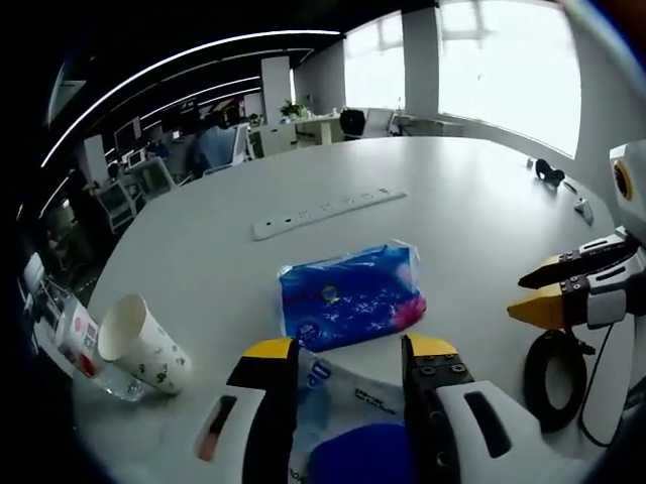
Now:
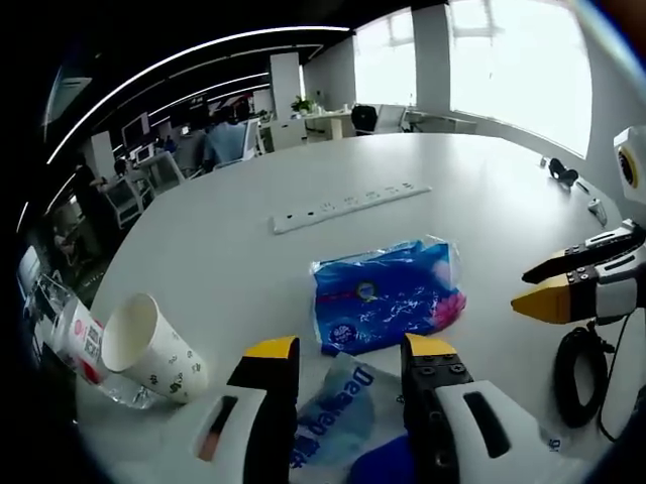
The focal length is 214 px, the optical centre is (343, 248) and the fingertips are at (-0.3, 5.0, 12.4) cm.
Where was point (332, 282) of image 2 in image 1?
[295, 285]
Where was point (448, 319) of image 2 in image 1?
[409, 319]
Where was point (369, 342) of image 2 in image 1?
[331, 340]
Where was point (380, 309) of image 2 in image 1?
[342, 309]
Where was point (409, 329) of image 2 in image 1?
[372, 329]
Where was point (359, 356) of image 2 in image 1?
[321, 352]
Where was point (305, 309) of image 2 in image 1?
[271, 310]
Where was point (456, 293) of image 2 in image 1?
[418, 296]
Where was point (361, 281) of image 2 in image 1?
[325, 284]
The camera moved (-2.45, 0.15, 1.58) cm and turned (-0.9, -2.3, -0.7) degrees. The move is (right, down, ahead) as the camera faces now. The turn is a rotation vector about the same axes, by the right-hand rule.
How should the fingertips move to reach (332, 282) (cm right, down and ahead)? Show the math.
Match in image 1: (295, 285)
Lens distortion: small
With the camera's turn undone = (295, 285) rotated by (0.9, 2.3, 0.7) degrees = (304, 281)
Parallax in x = 304 − 332 = -28 px
Pixels from centre = 304 − 343 = -39 px
Depth = (focal length × move right − pixels from centre × move ahead) ÷ parallax = (214 × (-2.45) − (-39) × 1.58) ÷ (-28) = (-524.3 − (-61.62)) ÷ (-28) = -462.68 ÷ (-28) = 16.5 cm
Right of the camera = (x − centre x) × depth ÷ focal length = (332 − 343) × 16.5 ÷ 214 = -0.8 cm
Down from the camera = (y − centre y) × depth ÷ focal length = (282 − 248) × 16.5 ÷ 214 = 2.6 cm
Offset = (right, down, depth) − fingertips = (-0.8, 2.6, 16.5) − (-0.3, 5.0, 12.4) = (-0.5, -2.4, 4.1) cm
Between the fingers? no
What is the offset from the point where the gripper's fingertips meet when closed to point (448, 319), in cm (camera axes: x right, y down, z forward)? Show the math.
Match in image 1: (409, 319)
Lens distortion: too large to triangulate
Depth ≈ 16.2 cm
Right of the camera ≈ 9.1 cm
Down from the camera ≈ 6.1 cm
Offset = (right, down, depth) − fingertips = (9.1, 6.1, 16.2) − (-0.3, 5.0, 12.4) = (9.4, 1.1, 3.8) cm
Between the fingers? no
